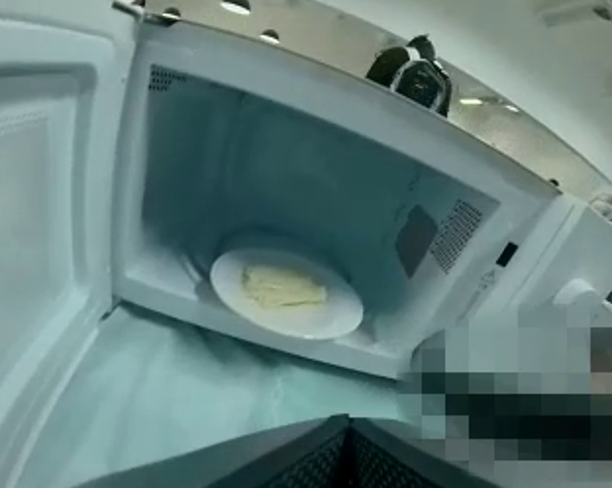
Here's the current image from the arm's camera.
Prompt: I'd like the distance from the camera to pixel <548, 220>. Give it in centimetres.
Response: 18.8 cm

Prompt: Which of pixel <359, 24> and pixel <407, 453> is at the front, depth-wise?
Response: pixel <407, 453>

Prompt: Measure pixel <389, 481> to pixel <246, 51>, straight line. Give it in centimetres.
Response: 23.0 cm

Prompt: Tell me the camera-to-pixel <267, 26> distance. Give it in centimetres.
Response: 407.3 cm

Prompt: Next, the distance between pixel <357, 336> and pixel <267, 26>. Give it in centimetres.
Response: 514.0 cm

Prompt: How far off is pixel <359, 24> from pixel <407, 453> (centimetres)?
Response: 433.6 cm

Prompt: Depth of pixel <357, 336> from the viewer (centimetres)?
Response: 28.5 cm

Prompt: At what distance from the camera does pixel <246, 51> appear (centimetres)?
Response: 17.6 cm

